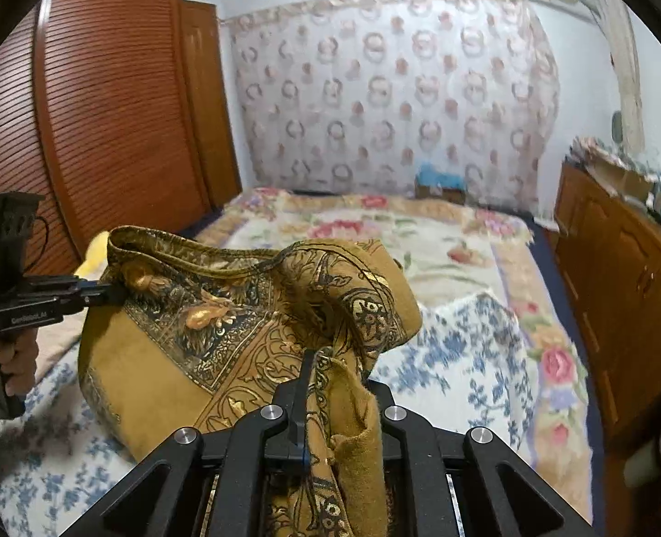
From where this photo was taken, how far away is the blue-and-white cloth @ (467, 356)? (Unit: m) ~0.237 meters.
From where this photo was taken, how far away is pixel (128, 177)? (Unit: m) ~0.855 meters.
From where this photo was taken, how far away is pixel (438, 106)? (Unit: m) ~1.484 meters.
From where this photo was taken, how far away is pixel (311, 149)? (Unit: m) ~1.936 meters.
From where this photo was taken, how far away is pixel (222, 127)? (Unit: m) ~1.851 meters.
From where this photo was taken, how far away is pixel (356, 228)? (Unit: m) ~1.085 meters.
